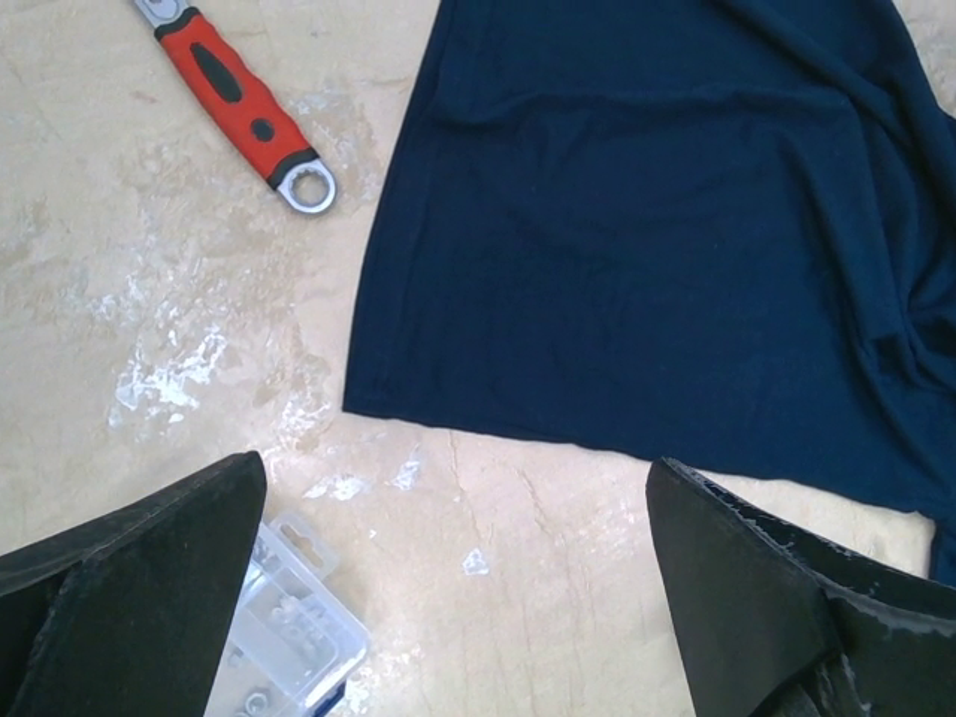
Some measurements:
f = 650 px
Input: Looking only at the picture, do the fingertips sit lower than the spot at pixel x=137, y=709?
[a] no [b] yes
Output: [a] no
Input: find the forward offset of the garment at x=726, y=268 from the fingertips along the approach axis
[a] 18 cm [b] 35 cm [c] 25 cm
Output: [c] 25 cm
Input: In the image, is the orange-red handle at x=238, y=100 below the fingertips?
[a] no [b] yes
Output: [a] no
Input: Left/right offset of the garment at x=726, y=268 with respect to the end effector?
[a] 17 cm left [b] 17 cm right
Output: [b] 17 cm right
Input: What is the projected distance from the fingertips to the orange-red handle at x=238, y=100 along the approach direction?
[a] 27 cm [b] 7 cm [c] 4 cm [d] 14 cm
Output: [a] 27 cm
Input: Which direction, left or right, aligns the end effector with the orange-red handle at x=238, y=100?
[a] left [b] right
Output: [a] left
